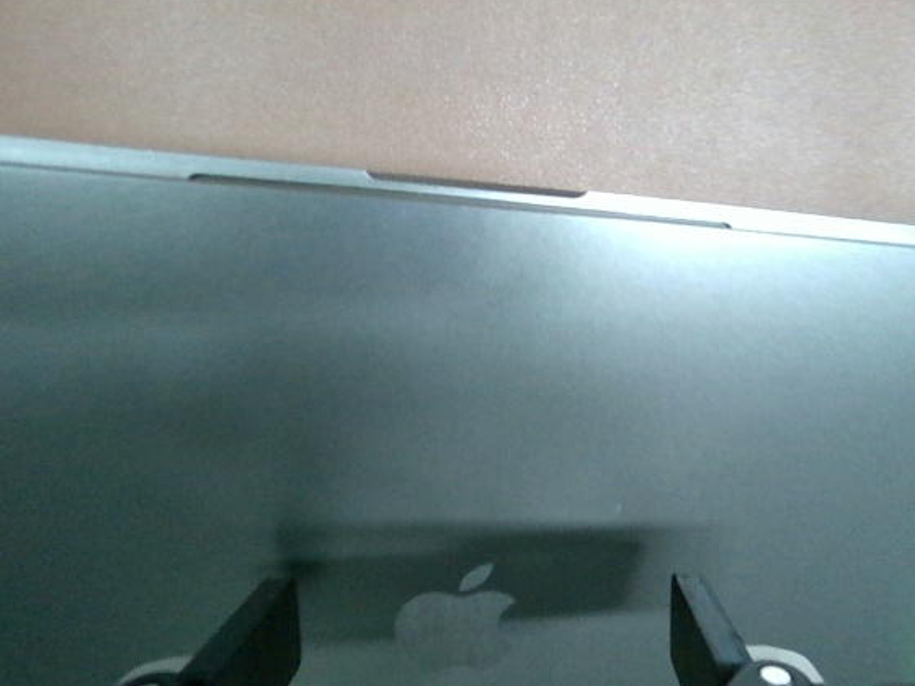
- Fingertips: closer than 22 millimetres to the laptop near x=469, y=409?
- No.
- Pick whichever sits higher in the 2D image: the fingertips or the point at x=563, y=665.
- The fingertips.
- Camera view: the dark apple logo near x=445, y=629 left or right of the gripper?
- Left.
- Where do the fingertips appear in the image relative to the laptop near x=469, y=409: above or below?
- Below.
